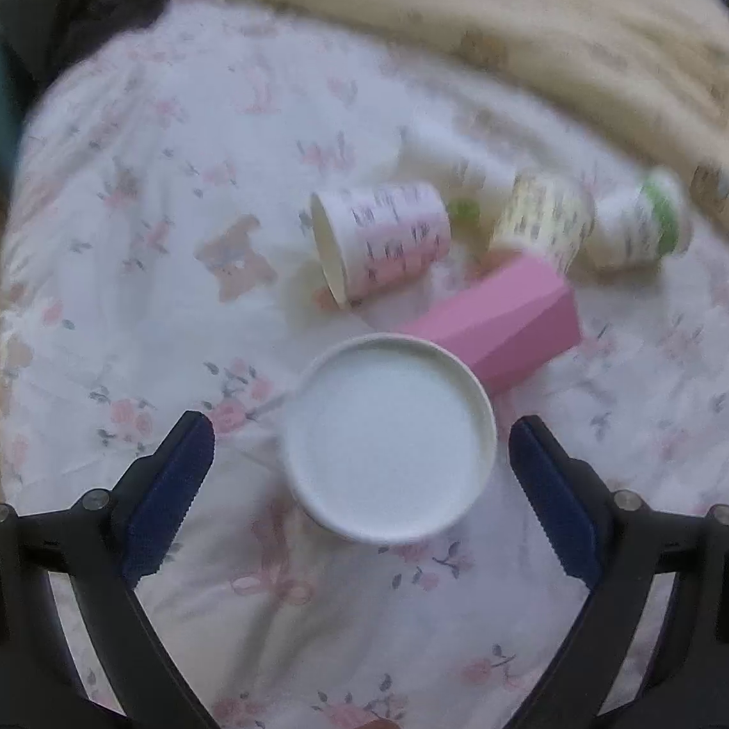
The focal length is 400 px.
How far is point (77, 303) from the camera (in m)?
0.23
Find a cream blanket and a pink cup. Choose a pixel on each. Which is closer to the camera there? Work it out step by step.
Cream blanket: at (612, 33), depth ≈ 34.3 cm
Pink cup: at (377, 235), depth ≈ 21.0 cm
Depths: 21.0 < 34.3
Answer: pink cup
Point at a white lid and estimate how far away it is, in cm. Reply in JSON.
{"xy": [388, 424], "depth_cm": 10.3}
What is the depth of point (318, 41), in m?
0.40
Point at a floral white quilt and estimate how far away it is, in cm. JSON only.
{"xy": [164, 288], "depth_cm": 25.1}
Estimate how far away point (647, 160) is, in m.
0.32
